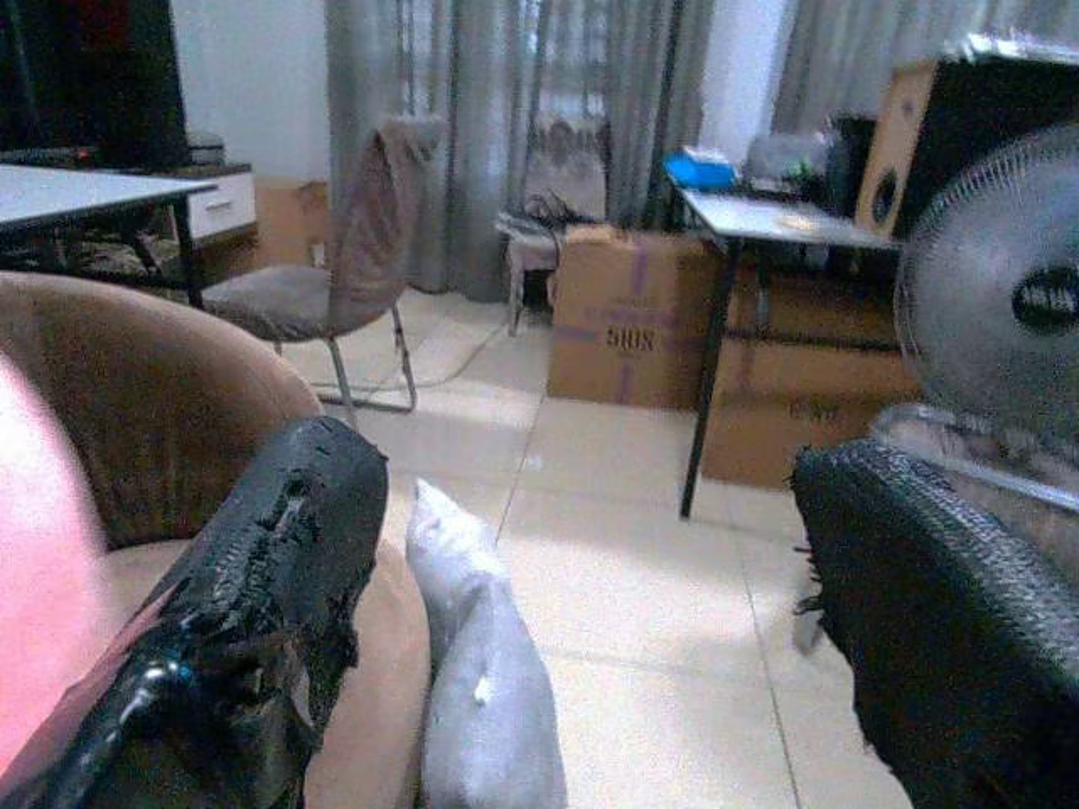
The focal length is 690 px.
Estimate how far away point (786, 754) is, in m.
1.07
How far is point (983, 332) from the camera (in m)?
1.04
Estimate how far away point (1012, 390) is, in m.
1.06
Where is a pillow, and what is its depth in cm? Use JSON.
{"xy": [493, 757], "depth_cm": 63.5}
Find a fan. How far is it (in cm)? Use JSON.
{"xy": [987, 287], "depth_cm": 102.4}
